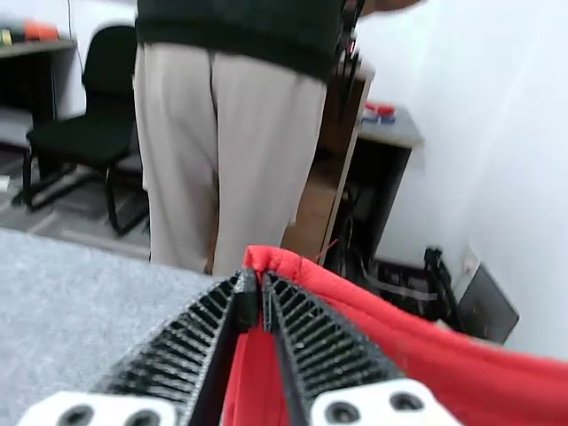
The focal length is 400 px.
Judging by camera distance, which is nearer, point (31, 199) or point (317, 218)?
point (317, 218)

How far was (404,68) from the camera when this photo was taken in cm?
146.4

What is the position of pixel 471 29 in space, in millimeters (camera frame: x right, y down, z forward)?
(659, -592, 1347)

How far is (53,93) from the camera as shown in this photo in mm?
1931

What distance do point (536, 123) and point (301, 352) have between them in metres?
1.228

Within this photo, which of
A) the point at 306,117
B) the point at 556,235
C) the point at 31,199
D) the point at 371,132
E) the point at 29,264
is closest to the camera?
the point at 29,264

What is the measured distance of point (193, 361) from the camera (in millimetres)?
88

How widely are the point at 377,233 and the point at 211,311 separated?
156.6 centimetres

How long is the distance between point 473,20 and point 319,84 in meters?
0.974

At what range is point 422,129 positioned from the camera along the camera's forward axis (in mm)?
1594

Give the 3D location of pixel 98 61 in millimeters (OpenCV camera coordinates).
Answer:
(-771, -643, 1785)

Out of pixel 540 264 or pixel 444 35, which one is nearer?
pixel 540 264

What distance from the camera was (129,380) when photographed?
0.267 ft

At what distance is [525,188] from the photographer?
1.105 meters

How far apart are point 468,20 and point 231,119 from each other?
1105mm

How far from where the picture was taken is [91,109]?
1885 mm

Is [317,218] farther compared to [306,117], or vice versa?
[317,218]

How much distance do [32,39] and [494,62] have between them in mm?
1744

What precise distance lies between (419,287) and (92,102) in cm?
163.6

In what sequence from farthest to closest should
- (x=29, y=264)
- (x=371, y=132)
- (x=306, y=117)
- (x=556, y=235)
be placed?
(x=371, y=132) → (x=556, y=235) → (x=306, y=117) → (x=29, y=264)

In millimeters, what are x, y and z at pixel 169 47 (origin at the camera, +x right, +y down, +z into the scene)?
(-168, -258, 652)

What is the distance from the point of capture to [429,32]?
1.475 m

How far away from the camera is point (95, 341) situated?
1.464ft
